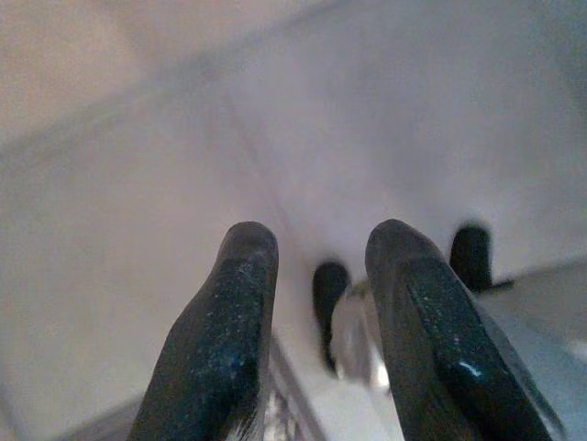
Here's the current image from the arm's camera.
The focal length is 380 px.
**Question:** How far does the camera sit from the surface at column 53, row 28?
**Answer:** 15.2 inches

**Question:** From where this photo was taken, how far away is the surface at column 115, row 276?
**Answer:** 25.1 inches

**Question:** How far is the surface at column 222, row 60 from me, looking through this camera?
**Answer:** 24.2 inches

